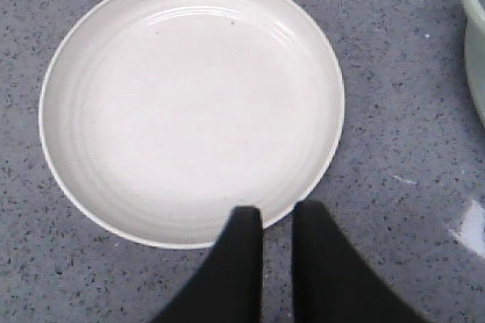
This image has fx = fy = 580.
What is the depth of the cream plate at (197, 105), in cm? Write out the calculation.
Real size ≈ 19.3 cm
Endpoints: (45, 156), (337, 59)
Size in the image = sqrt((337 - 45)^2 + (156 - 59)^2) = 308 px
Depth = focal length * real size / size in the image = 580 * 19.3 / 308 = 36.3 cm
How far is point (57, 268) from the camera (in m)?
0.350
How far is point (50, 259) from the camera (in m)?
0.353
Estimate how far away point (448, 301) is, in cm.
35.0
